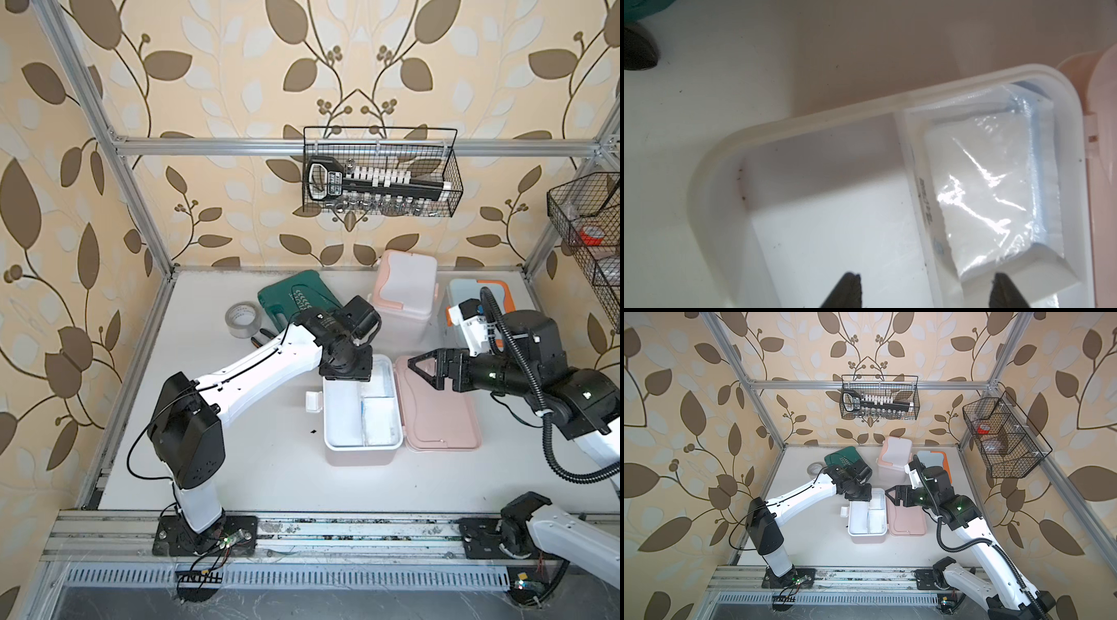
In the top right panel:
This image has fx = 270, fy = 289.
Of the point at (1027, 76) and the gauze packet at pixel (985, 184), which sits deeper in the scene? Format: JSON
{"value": "gauze packet at pixel (985, 184)"}
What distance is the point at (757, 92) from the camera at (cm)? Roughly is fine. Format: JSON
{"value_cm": 22}
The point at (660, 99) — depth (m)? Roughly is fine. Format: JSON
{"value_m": 0.22}
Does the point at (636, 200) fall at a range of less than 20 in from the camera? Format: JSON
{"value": true}
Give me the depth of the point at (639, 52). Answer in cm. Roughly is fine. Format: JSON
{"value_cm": 20}
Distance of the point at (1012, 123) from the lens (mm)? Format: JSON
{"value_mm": 123}
